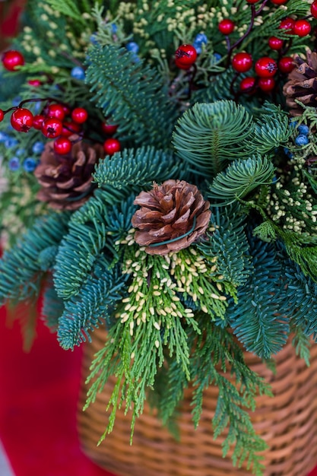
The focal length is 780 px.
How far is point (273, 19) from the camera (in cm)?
66.7
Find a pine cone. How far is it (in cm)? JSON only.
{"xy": [170, 217], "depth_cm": 61.5}
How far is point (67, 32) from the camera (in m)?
0.783
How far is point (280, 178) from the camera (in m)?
0.657
